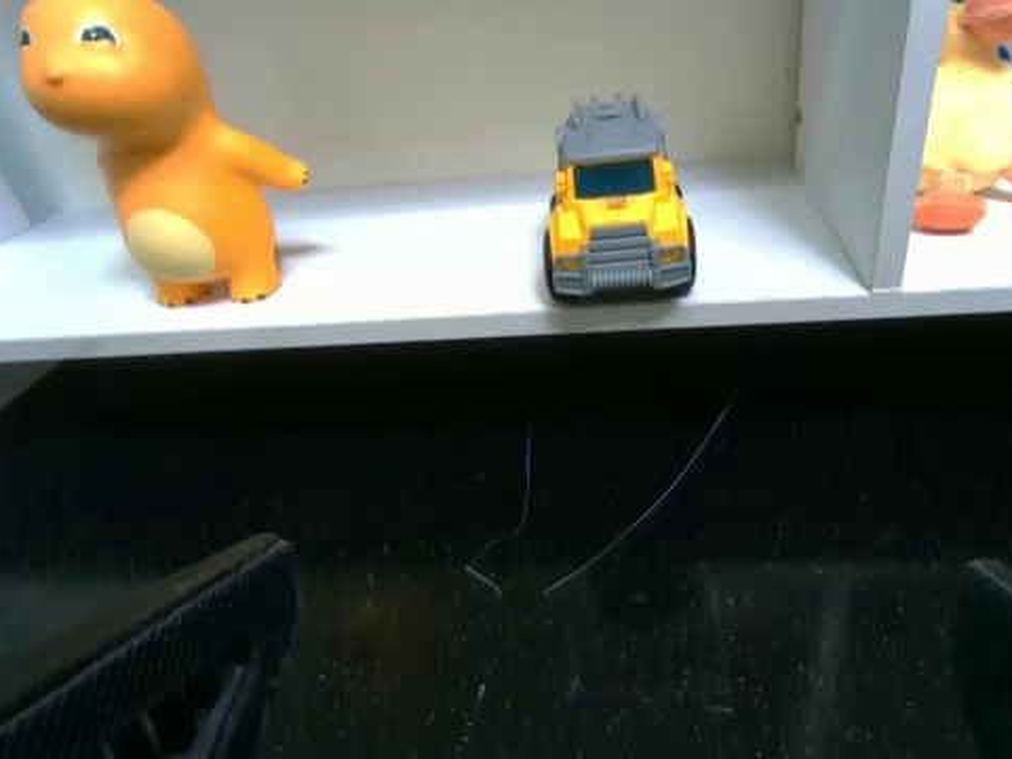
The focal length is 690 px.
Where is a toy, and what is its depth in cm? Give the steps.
Position in the image: (618, 245)
Edges: (610, 102), (622, 294)
Span in the image = sqrt((622 - 610)**2 + (294 - 102)**2) = 192 px
Actual span ~ 8.1 cm
Distance = focal length * actual span / span in the image = 690 * 8.1 / 192 = 29.1 cm
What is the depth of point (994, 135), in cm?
32.2
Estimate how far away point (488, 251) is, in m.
0.358
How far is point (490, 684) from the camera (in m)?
0.253
